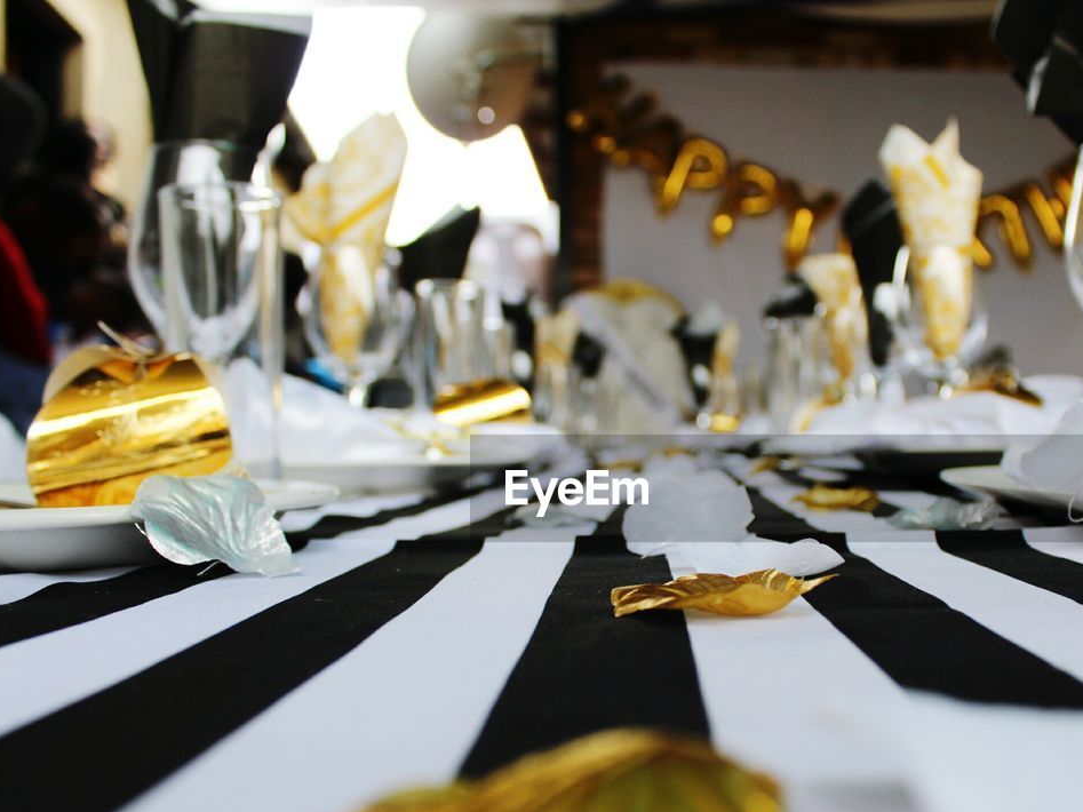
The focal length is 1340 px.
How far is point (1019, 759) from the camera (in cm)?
25.0
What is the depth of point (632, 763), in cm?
23.9
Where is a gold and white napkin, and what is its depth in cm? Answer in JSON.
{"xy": [350, 223], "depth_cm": 95.4}
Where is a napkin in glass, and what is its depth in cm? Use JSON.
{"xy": [937, 228], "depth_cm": 106.5}
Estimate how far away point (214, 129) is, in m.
0.77
